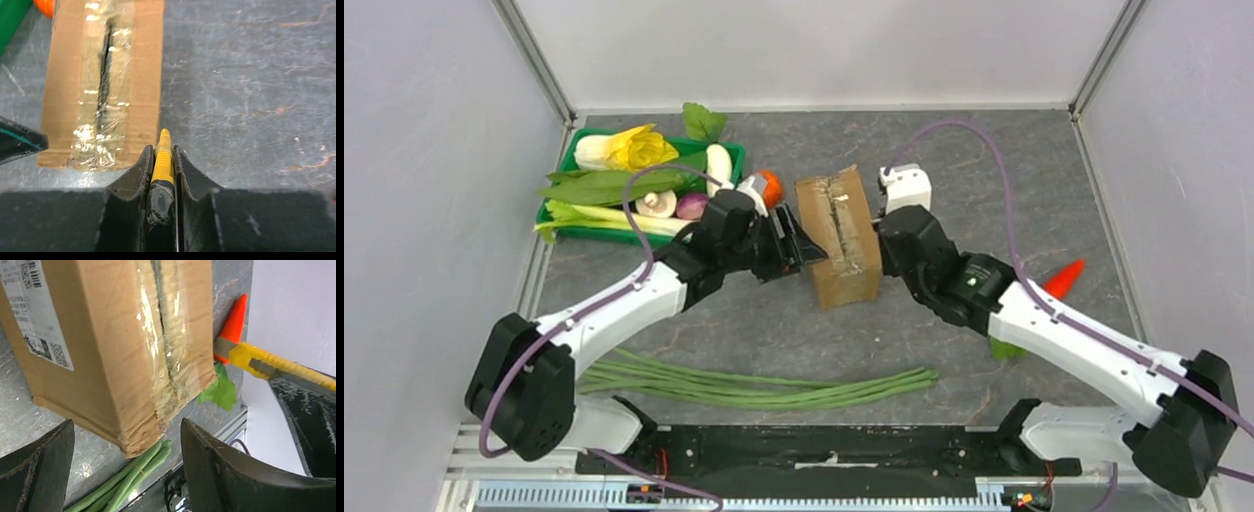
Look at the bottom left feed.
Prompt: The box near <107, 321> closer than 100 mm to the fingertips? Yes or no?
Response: Yes

